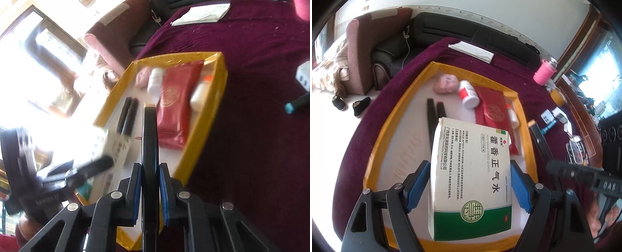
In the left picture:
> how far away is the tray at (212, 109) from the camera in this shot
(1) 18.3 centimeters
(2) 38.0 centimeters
1
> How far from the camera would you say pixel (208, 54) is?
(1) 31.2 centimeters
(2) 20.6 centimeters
2
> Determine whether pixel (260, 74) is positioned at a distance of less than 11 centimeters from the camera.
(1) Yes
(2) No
2
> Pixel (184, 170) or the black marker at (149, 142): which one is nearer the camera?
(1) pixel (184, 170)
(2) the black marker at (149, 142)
2
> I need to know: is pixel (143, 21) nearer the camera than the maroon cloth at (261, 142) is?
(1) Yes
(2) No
2
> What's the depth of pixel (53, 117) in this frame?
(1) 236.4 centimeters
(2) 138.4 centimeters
1
